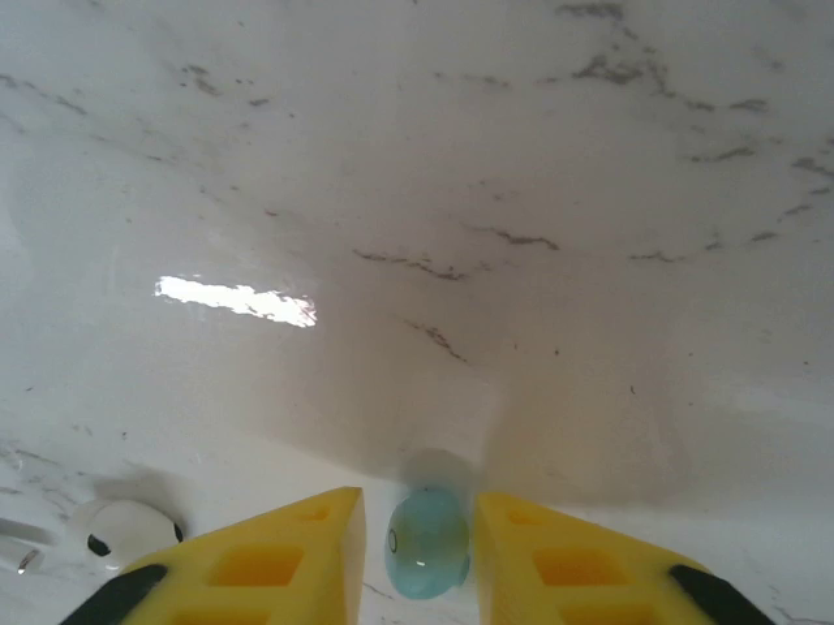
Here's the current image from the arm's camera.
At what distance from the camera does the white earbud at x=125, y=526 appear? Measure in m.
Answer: 0.105 meters
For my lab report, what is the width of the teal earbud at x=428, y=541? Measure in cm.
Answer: 1.5 centimeters
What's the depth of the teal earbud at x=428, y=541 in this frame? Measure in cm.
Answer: 8.9 centimeters
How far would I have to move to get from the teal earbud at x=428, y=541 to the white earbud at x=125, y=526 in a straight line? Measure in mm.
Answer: 65 millimeters
